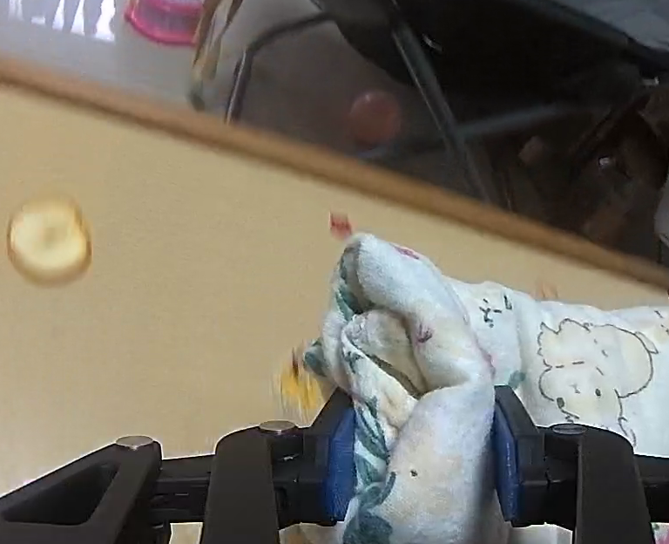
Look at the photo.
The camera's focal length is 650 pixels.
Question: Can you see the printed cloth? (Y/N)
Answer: Y

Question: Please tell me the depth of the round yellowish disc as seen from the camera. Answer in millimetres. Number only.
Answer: 258

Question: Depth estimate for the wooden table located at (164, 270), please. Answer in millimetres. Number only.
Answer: 276

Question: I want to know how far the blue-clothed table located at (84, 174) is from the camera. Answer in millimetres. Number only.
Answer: not in frame

